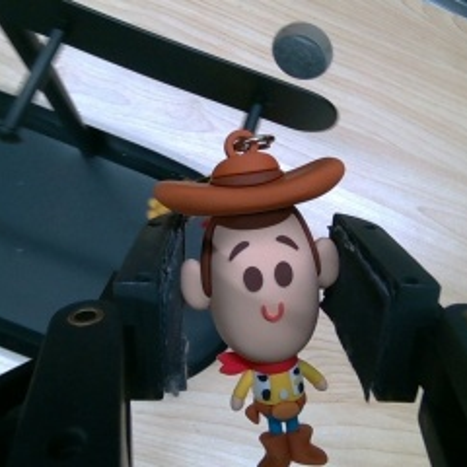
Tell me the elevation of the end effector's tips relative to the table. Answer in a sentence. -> The tool tip's height over the table is 7.9 inches.
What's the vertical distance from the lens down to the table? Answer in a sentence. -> The camera is 12.2 inches above the table.
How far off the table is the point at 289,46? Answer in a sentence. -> Measured up from the table, the point at 289,46 is at 0.0 inches.
